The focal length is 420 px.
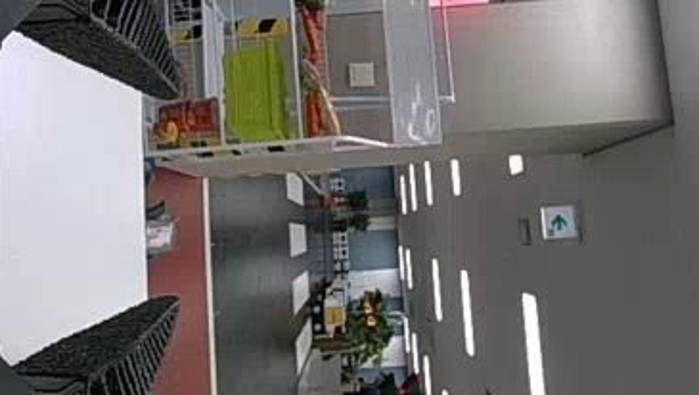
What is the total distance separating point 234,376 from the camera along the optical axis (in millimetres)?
3404

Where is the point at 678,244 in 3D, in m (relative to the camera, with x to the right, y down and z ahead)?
(1.669, 0.238, 2.115)

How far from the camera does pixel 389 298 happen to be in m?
9.654

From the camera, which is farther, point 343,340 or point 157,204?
point 343,340

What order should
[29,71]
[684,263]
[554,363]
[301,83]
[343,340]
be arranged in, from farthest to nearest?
1. [343,340]
2. [554,363]
3. [684,263]
4. [301,83]
5. [29,71]

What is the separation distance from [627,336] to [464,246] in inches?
148.15

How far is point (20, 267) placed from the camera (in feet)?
1.186

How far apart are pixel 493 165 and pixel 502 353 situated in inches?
87.03

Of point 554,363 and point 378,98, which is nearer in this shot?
point 378,98

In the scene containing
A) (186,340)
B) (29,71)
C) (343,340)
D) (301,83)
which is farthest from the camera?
(343,340)

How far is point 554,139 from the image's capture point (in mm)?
2366

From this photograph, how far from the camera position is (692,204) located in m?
2.008

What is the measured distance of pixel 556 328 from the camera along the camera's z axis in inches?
138.00

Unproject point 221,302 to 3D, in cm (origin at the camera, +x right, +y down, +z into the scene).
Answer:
(-100.4, 81.7, 322.0)

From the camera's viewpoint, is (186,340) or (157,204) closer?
(157,204)

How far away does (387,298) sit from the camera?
382.07 inches

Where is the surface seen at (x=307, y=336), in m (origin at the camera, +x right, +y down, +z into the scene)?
(-0.786, 2.588, 7.702)

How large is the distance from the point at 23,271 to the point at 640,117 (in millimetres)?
2494

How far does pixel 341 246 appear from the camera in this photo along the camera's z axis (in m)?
9.840

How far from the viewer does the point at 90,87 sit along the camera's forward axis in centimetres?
47.5

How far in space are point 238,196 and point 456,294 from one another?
14.716ft

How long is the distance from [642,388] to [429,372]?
692.0 cm

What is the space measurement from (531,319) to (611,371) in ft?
3.865
